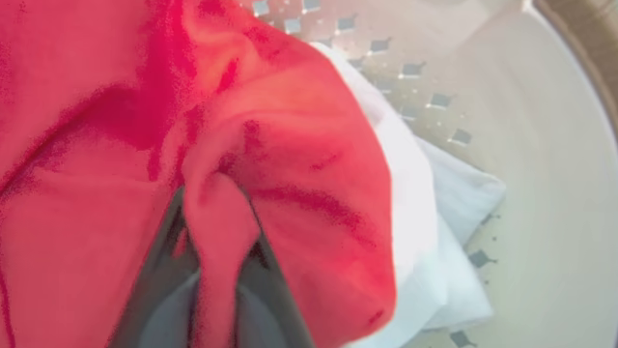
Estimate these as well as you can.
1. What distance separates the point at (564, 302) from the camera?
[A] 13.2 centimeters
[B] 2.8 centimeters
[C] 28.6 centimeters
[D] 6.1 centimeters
[A] 13.2 centimeters
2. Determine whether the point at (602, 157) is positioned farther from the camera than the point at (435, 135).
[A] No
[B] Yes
[A] No
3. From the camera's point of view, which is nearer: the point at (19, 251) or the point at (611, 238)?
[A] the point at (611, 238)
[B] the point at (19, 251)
[B] the point at (19, 251)
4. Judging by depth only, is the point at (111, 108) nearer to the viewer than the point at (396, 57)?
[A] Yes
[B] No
[A] Yes
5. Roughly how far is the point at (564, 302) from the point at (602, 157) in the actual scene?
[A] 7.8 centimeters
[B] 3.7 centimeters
[B] 3.7 centimeters
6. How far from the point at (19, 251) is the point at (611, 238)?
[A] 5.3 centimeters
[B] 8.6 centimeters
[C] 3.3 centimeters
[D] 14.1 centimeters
[D] 14.1 centimeters
